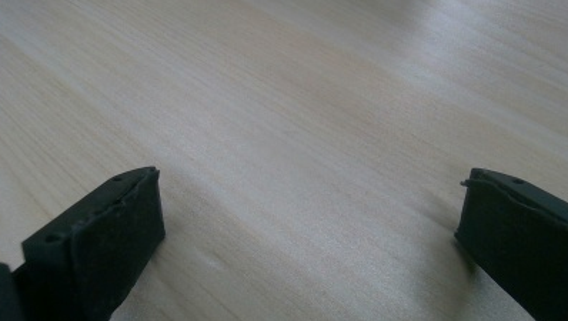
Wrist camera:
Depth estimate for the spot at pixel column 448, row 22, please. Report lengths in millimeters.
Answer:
142
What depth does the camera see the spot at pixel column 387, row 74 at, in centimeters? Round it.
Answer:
13
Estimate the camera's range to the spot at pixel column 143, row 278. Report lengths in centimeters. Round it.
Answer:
9
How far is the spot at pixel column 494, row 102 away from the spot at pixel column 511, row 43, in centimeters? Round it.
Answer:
4
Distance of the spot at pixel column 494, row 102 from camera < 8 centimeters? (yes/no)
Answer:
no
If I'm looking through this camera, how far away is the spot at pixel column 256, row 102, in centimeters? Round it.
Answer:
12
